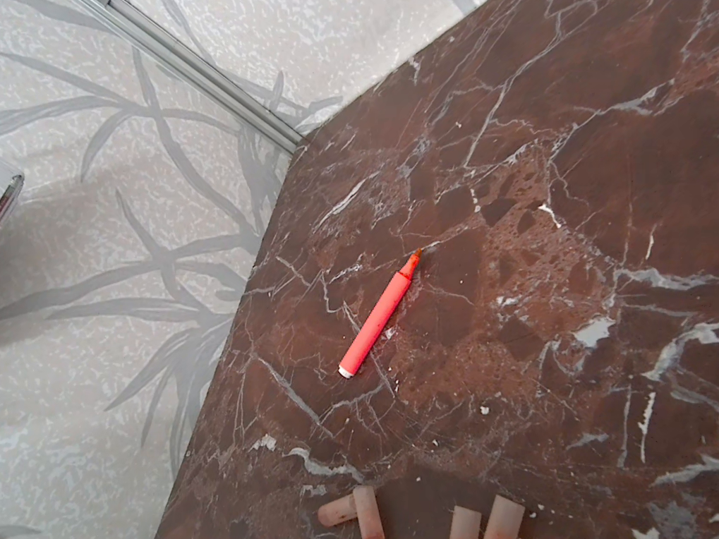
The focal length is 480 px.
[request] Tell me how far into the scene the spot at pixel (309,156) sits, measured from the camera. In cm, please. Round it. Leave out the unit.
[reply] 76
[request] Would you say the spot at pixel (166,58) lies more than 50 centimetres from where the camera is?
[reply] Yep.
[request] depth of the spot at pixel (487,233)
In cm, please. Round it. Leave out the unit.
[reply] 38
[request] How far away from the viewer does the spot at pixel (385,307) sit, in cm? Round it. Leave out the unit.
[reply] 42
